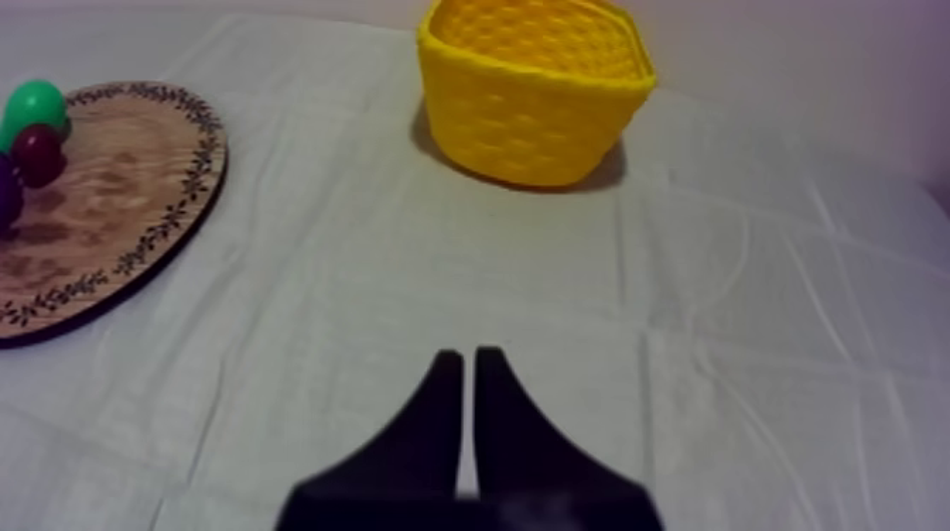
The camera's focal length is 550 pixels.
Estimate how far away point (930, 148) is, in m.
0.602
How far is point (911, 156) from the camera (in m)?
0.617
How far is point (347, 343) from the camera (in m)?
0.307
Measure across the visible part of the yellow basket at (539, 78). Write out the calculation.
True size ~ 16.1 cm
Edges: (426, 93), (648, 93)
Size in pixels = 648 - 426 = 222 px
